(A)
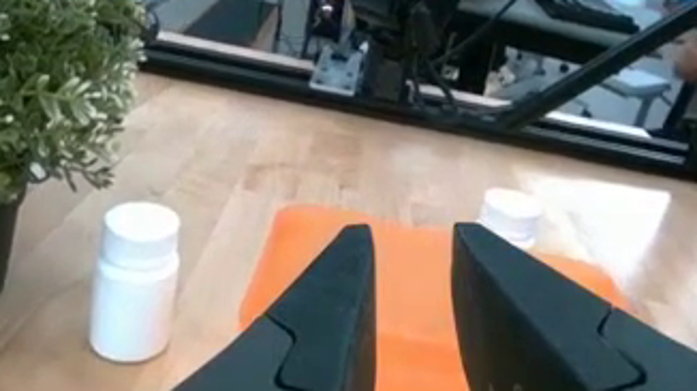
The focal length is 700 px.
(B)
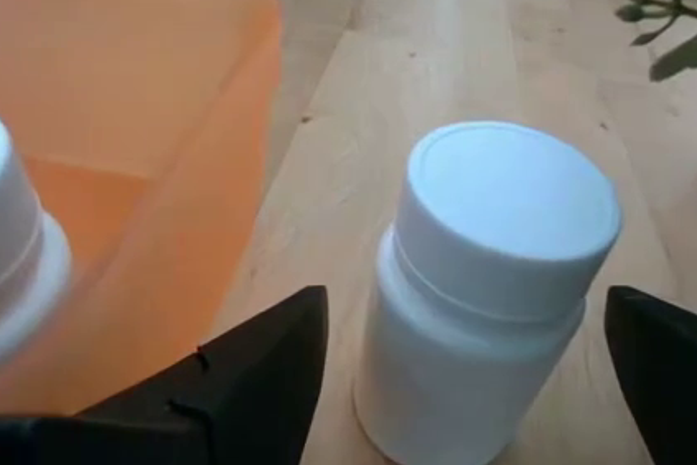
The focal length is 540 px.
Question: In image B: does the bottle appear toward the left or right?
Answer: right

